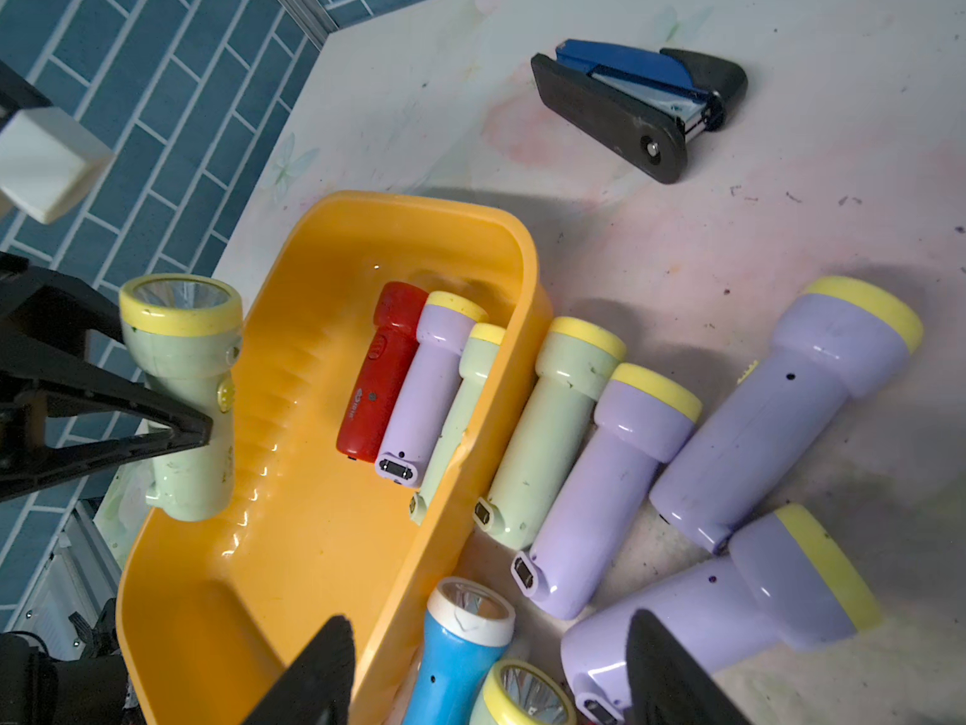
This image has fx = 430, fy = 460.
[request] what's the real distance the red flashlight at x=403, y=300 to the lilac flashlight at x=646, y=413
I need it in inches. Just the number.
[reply] 7.1
[request] Tell me: the red flashlight at x=403, y=300 or the lilac flashlight at x=646, y=413, which is nearer the camera?
[reply] lilac flashlight
[request] Roughly how long would you say the lilac flashlight at x=646, y=413 is? I need it in inches. Just the number.
[reply] 4.7
